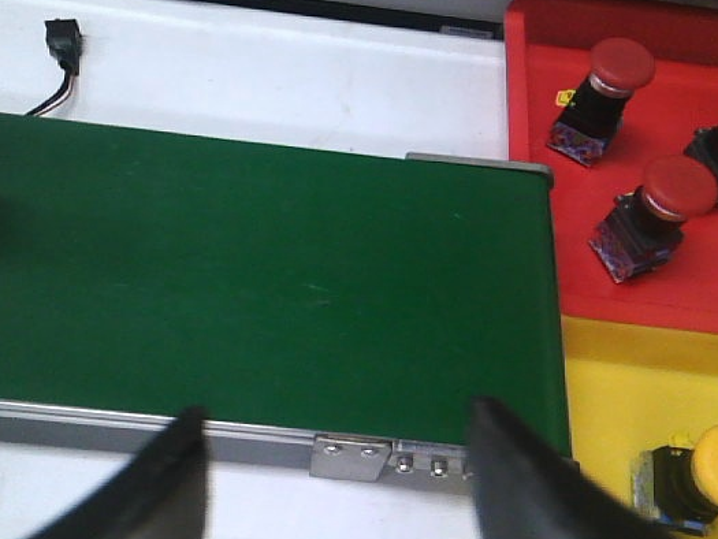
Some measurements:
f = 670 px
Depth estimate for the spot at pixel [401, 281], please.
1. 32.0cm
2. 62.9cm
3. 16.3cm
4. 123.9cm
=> 1. 32.0cm
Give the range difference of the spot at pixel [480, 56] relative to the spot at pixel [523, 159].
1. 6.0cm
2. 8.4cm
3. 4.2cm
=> 2. 8.4cm
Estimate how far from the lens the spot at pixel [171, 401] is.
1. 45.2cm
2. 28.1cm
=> 2. 28.1cm
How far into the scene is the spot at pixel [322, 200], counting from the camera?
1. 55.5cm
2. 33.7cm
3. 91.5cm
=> 2. 33.7cm
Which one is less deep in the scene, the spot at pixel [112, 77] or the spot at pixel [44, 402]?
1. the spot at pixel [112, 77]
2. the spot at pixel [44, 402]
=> 2. the spot at pixel [44, 402]
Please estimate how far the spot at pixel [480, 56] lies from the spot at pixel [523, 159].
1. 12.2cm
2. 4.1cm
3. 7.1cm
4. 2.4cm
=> 1. 12.2cm
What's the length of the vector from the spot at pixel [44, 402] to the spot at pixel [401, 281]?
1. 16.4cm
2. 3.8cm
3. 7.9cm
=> 1. 16.4cm
